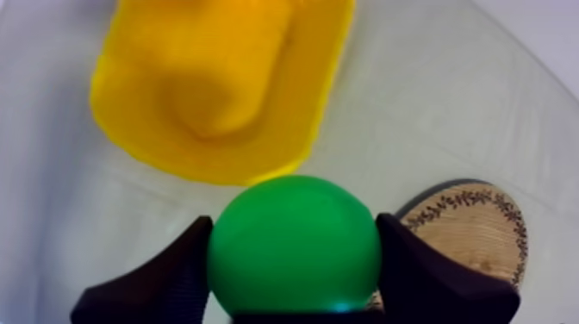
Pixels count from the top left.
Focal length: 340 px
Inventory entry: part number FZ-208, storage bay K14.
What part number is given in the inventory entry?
The part number is FZ-208.

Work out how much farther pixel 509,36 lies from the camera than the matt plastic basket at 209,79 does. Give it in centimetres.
5.4 cm

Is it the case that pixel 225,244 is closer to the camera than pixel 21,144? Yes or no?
Yes

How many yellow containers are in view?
Just one

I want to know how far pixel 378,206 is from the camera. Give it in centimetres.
40.6 cm

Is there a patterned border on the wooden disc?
Yes, the wooden disc has a patterned border.

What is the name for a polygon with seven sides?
A heptagon

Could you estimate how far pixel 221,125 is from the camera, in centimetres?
36.1 cm

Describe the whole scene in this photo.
A smooth, rounded green object sits between two dark gripper fingers above a pale surface. A yellow container lies at the top of the view, and a round wooden disc with a dark leafy border is at the lower right.

